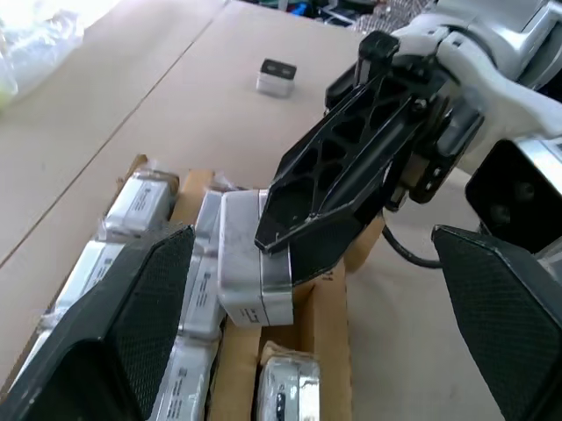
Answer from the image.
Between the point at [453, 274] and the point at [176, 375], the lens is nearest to the point at [453, 274].
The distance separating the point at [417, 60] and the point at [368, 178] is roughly 0.059 metres.
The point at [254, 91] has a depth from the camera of 0.376 metres.
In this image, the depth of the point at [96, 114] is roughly 0.306 metres.
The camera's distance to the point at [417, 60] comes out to 0.129 metres.
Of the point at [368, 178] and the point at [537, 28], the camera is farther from the point at [537, 28].
